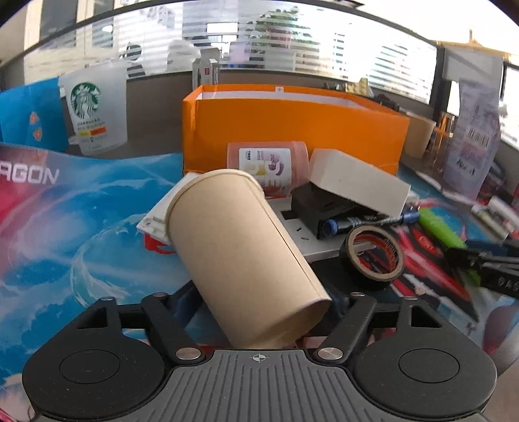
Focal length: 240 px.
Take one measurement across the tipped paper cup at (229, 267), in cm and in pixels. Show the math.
Actual size ≈ 5.4 cm
Endpoints: (197, 288), (286, 231)
Apparent size = sqrt((286 - 197)^2 + (288 - 231)^2) = 106 px
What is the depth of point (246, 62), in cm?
49.6
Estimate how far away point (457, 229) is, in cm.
23.8
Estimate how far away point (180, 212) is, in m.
0.125
